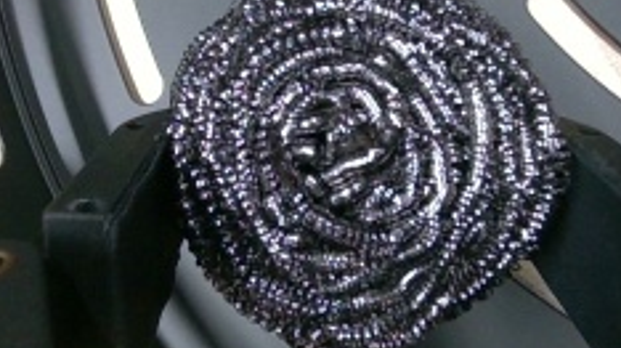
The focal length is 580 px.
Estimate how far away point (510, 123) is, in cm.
6.7
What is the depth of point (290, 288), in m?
0.07
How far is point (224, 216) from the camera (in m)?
0.07
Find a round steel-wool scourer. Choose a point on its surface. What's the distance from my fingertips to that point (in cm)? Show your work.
Where the fingertips would meet: pixel (342, 139), depth ≈ 11.2 cm
Round steel-wool scourer: pixel (370, 147), depth ≈ 6.6 cm
Forward = object depth - fingertip depth = 6.6 - 11.2 = -4.6 cm
Right of the fingertips ≈ 0.0 cm
Down from the fingertips ≈ -0.2 cm
Distance = sqrt(forward^2 + right^2 + down^2) = sqrt((-4.6)^2 + 0.0^2 + (-0.2)^2) = 4.6 cm
